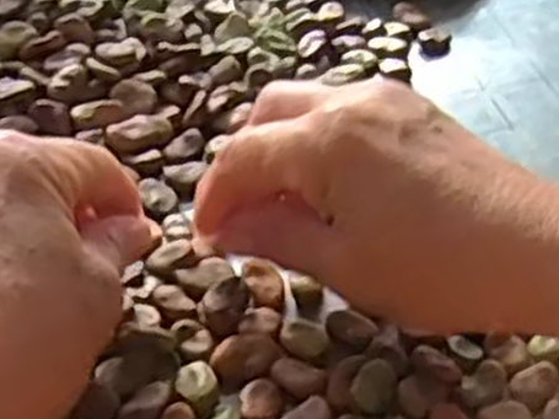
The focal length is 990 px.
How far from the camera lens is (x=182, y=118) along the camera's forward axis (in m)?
0.418

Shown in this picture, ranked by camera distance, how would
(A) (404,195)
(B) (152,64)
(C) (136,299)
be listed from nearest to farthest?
(A) (404,195) → (C) (136,299) → (B) (152,64)

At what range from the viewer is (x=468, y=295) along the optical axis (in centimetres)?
27.5

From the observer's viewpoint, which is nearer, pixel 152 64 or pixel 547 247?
pixel 547 247

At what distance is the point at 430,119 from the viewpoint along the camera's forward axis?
0.294 meters

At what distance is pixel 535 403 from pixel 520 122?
0.149m

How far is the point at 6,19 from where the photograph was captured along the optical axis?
17.73 inches

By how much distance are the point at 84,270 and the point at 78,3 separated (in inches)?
8.62

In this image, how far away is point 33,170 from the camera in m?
0.266

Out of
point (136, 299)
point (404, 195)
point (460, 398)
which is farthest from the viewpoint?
point (136, 299)

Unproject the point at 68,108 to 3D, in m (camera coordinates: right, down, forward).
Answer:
(-0.088, -0.042, 0.415)

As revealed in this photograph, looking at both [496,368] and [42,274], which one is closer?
[42,274]

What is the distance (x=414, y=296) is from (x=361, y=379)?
0.156 feet

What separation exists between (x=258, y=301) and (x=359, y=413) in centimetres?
5.7

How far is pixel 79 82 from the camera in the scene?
0.424m

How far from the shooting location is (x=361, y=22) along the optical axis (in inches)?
18.59

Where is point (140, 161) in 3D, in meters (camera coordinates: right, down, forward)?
(-0.055, -0.019, 0.401)

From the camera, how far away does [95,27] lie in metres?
0.444

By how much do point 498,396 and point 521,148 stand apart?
0.130 metres

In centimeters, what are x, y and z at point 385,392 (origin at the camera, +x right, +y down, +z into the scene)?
(3.3, 5.7, 31.4)

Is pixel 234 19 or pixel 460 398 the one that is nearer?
pixel 460 398

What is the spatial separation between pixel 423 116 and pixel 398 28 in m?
0.188

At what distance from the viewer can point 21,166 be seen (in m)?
0.265
